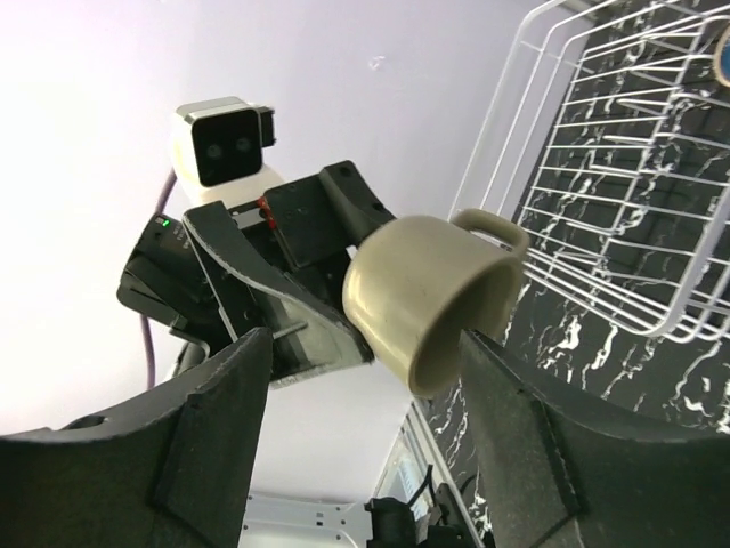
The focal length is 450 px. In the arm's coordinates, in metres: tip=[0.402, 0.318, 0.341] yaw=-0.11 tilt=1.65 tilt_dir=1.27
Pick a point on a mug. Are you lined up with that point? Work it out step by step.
Mug: pixel (427, 280)
Spot straight below the gripper: (405, 349)
Gap right in the picture ≈ 0.020 m
Gap up in the picture ≈ 0.014 m
Picture right, in the arm's axes = (cos(yaw), sin(yaw)) = (cos(-0.11), sin(-0.11)) = (0.994, -0.110)
Picture up, in the arm's axes = (-sin(yaw), cos(yaw)) = (0.110, 0.994)
Move = gap right · picture right + gap up · picture up = 0.020 · (0.994, -0.110) + 0.014 · (0.110, 0.994) = (0.021, 0.012) m
Target = tip + move = (0.402, 0.318) + (0.021, 0.012) = (0.423, 0.330) m
Distance to move = √(0.021² + 0.012²) = 0.024 m
Lined up (within 0.02 m)? 0.024 ≥ 0.02, so no
